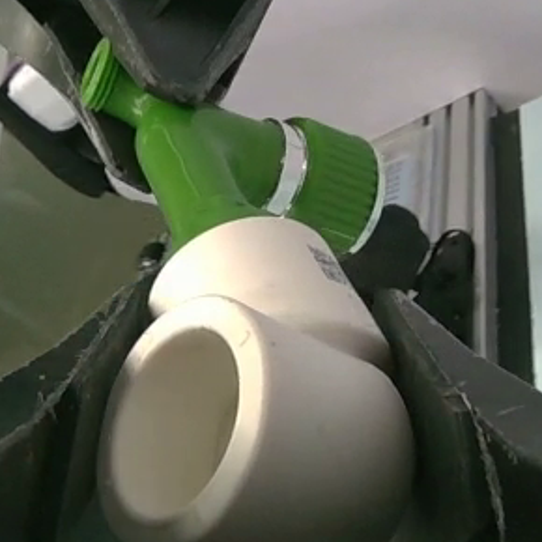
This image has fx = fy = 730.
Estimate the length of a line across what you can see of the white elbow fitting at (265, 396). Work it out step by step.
Physical span ~ 4.2 cm
Opposite edges: (120, 374), (408, 419)
Span in the image = sqrt((408 - 120)**2 + (419 - 374)**2) = 291 px
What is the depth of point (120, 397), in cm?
10.5
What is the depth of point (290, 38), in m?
0.81
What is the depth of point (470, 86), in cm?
80.6
